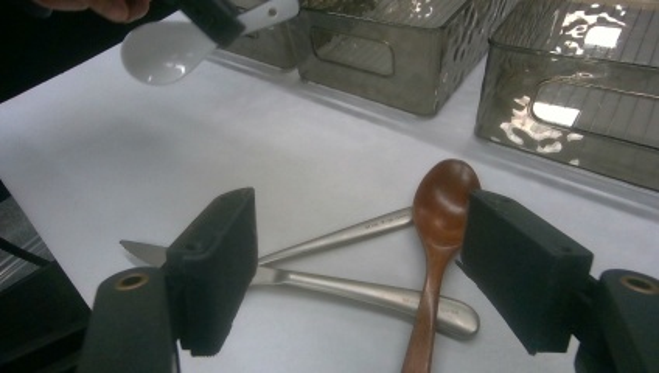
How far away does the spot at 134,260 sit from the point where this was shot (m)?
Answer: About 0.238 metres
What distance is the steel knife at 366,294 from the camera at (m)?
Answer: About 0.189 metres
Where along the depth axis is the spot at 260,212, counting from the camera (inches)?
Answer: About 9.8 inches
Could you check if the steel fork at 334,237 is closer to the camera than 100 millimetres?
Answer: No
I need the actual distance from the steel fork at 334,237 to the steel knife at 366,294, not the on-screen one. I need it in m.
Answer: About 0.045 metres
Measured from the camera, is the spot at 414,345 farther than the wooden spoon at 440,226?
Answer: No
